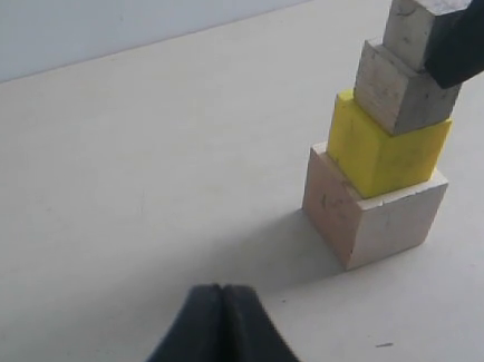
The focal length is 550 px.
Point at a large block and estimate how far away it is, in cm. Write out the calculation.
Position in the image: (375, 215)
Edges: (303, 198), (429, 229)
Span in the image = √((429 - 303)² + (229 - 198)²) = 130 px
Real span ≈ 10.9 cm
Distance from the camera = focal length · real span / span in the image = 550 · 10.9 / 130 = 46.1 cm
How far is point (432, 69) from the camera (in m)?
0.34
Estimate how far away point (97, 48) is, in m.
0.69
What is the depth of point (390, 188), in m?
0.42
